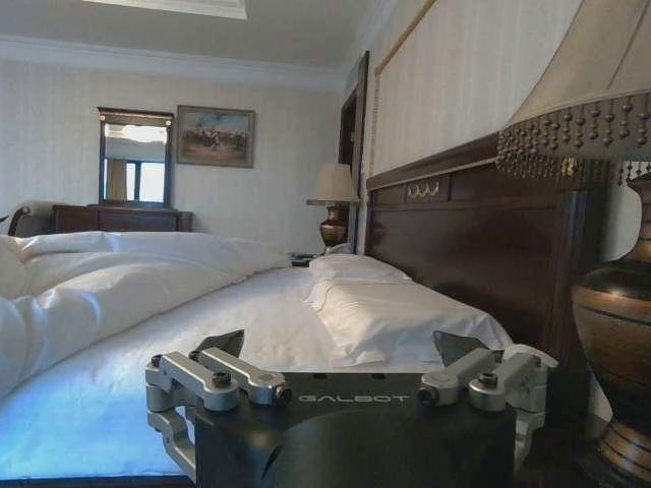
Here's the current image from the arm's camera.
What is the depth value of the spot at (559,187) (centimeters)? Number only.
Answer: 89.4
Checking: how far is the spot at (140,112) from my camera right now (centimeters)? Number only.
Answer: 406.5
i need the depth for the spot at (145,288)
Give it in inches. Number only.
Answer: 45.5
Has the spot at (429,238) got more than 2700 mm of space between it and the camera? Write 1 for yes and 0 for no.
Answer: 0
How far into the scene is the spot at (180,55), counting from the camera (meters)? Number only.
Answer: 4.075
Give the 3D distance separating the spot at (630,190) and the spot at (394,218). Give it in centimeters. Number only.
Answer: 139.8
